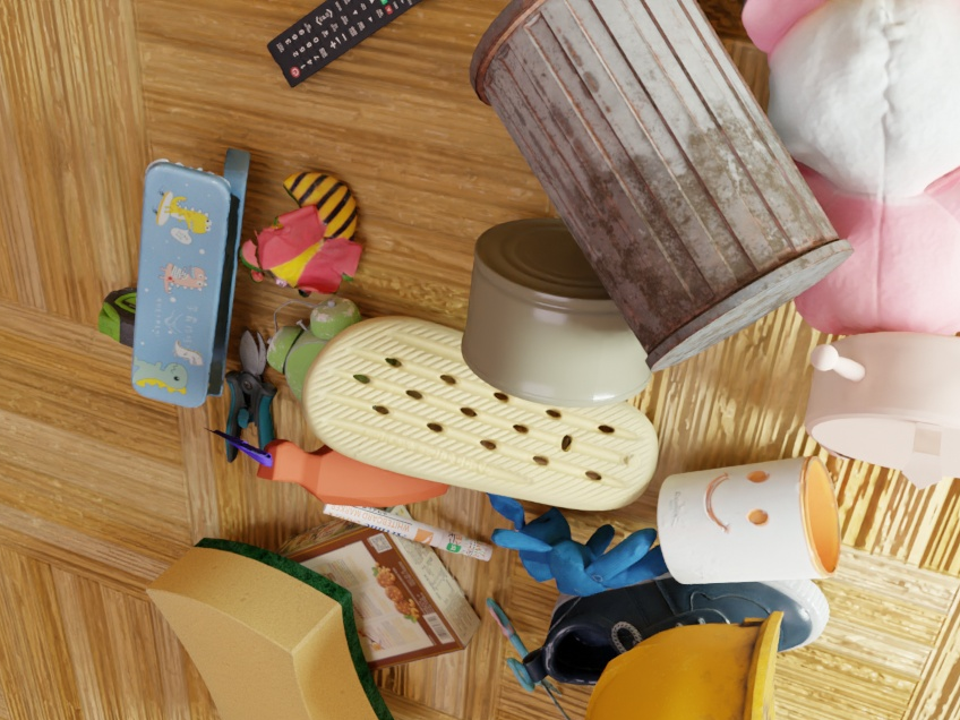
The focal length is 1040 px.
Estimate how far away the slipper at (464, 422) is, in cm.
77.2
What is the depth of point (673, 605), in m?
0.76
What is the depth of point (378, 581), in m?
0.92
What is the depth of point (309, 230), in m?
0.75
